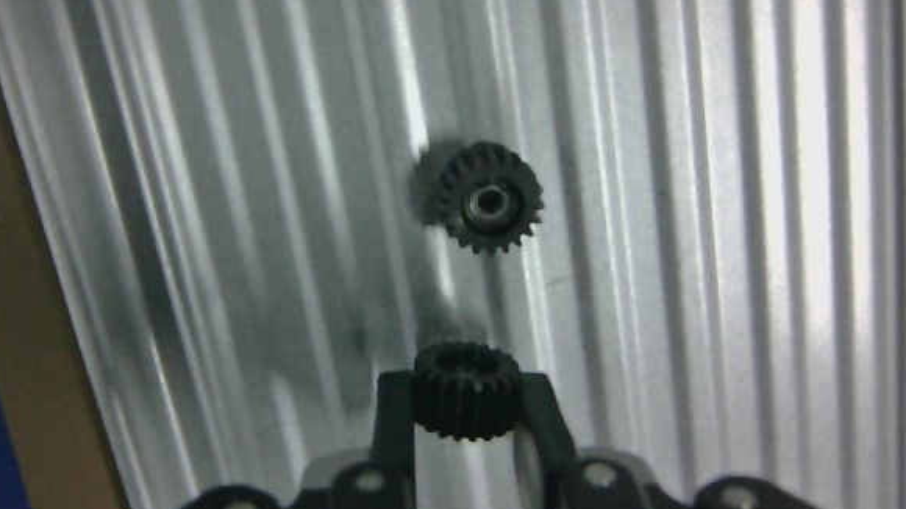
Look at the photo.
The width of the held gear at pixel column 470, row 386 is 2.2 cm.
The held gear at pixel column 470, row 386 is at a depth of 13.9 cm.
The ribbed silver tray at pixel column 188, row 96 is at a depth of 15.0 cm.
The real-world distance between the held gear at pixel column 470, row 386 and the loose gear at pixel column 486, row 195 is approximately 3.8 cm.
